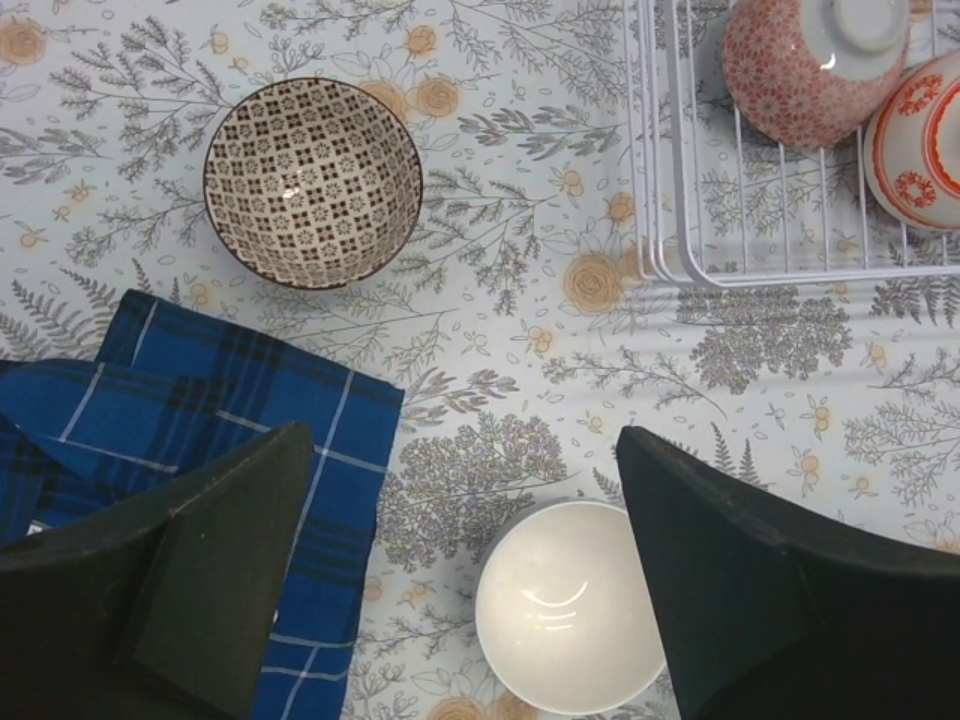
[INFO] the dark grey bowl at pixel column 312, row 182 fingertip range: 272 millimeters
